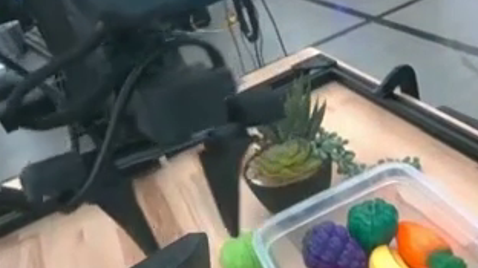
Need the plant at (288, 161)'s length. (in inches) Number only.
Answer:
2.9
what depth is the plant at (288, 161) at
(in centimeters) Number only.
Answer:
53.0
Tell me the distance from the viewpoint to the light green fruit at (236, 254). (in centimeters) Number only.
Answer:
49.0
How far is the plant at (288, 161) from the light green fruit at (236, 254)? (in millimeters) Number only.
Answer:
112
